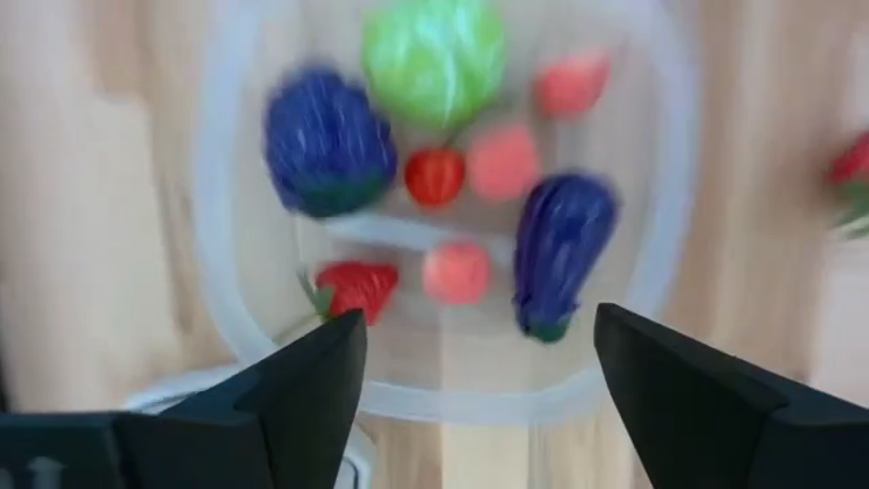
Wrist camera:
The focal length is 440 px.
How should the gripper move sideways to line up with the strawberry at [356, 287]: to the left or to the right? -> left
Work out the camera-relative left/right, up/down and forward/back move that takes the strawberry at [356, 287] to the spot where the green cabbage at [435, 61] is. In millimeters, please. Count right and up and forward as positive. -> 32, 76, -32
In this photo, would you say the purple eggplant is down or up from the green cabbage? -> down
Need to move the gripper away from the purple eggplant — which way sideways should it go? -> left
